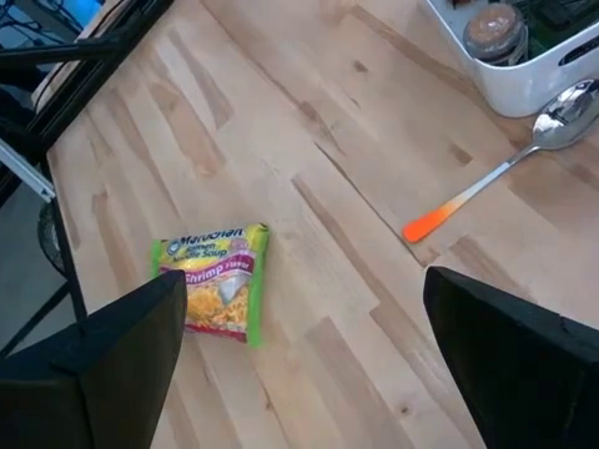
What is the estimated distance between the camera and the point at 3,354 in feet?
6.830

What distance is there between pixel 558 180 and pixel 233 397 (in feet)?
1.061

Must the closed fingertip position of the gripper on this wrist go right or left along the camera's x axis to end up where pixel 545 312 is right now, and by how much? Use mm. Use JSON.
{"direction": "right", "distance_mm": 45}

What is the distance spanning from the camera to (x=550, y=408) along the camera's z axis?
7.3 cm

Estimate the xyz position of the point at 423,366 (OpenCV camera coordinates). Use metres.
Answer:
(0.092, 0.106, 0.309)

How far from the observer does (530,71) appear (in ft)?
0.878

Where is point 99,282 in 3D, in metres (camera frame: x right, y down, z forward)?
(-0.262, 0.076, 0.516)

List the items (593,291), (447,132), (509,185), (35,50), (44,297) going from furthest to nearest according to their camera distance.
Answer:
(44,297), (35,50), (447,132), (509,185), (593,291)

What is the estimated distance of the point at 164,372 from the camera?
0.294 feet

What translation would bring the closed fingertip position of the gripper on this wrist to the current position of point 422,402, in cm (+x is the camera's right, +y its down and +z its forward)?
(8.5, 11.3, 19.3)

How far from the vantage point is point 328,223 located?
1.250 feet

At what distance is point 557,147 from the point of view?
30.5 centimetres

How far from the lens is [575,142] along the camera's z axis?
11.95 inches

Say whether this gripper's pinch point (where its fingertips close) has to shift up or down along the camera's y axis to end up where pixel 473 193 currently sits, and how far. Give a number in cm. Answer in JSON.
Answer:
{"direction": "up", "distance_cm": 4.2}

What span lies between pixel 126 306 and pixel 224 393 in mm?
337

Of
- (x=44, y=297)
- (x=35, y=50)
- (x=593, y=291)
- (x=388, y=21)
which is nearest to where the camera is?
(x=593, y=291)

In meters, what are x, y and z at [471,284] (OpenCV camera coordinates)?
(0.041, 0.014, 0.099)

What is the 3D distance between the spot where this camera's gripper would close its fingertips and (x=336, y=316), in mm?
252

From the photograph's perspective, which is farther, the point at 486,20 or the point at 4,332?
the point at 4,332

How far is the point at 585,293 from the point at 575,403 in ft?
0.829

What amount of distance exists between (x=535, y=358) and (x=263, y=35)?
1.643 ft

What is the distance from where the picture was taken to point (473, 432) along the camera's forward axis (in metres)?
0.283

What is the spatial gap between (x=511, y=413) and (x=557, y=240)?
25.1 centimetres

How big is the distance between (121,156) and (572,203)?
533 millimetres

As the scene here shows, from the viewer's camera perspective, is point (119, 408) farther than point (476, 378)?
No

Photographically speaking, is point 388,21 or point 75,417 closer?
point 75,417

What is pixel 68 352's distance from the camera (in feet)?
0.204
